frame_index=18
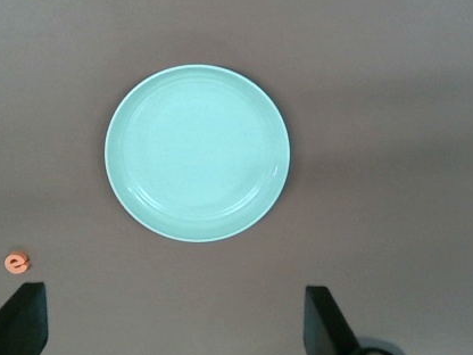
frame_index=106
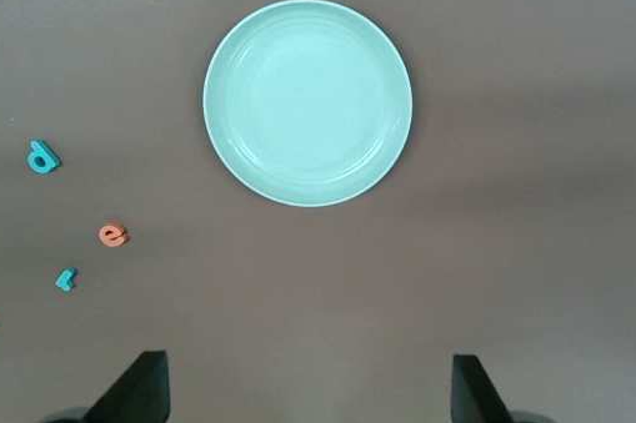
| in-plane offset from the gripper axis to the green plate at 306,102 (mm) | left: 26, up: 108 |
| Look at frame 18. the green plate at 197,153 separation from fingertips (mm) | 331 |
